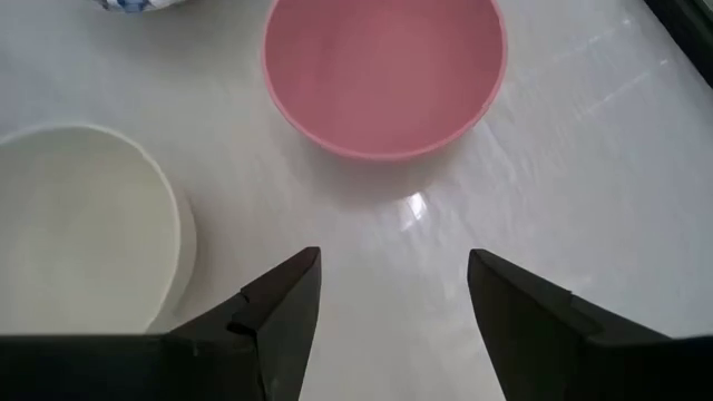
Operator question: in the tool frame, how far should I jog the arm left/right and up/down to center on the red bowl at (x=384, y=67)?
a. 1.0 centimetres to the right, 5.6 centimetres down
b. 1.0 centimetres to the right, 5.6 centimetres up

b

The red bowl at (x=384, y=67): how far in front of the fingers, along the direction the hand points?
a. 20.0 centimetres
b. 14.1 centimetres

a

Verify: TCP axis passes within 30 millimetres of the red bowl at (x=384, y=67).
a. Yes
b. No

b

